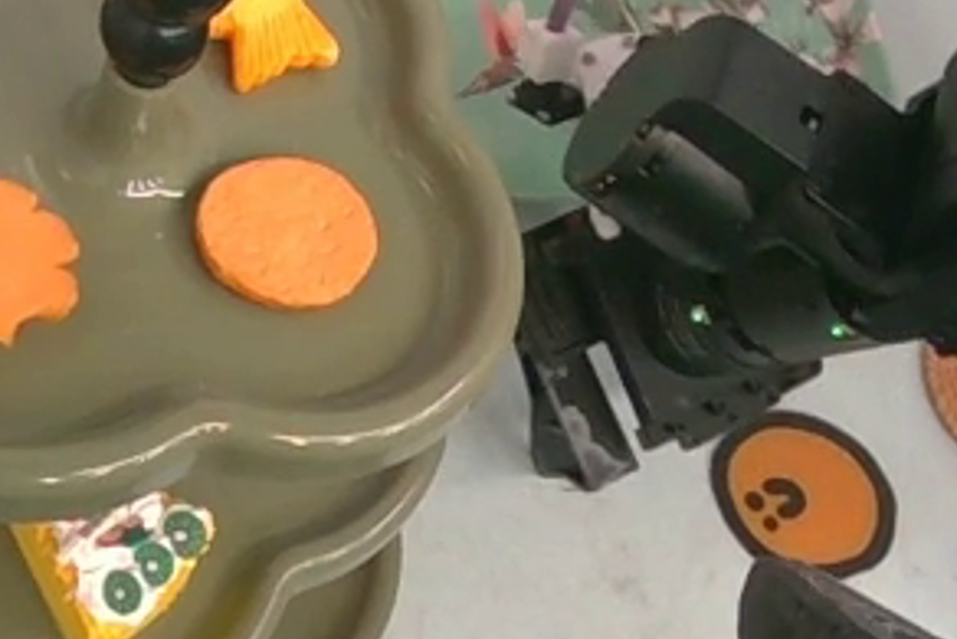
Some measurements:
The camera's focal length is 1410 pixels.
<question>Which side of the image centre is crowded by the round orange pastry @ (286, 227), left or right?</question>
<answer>Left</answer>
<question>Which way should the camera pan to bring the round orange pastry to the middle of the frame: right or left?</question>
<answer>Left</answer>
